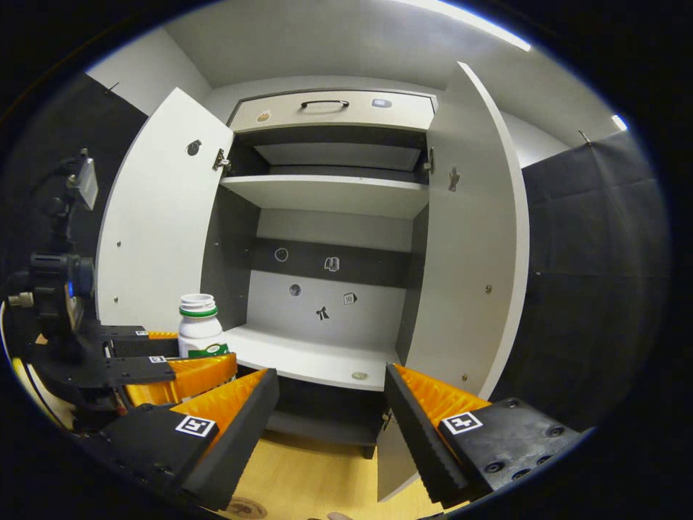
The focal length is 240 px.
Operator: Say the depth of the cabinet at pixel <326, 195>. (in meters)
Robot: Approximately 0.548 meters.
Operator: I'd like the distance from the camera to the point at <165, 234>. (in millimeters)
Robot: I'd say 327 millimeters.
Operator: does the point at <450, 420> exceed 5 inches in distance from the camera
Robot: no
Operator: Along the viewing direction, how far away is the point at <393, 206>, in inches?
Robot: It's 22.9 inches away.
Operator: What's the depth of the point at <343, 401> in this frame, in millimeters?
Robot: That's 630 millimeters.
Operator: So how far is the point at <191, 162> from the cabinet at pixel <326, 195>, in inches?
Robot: Roughly 12.9 inches.
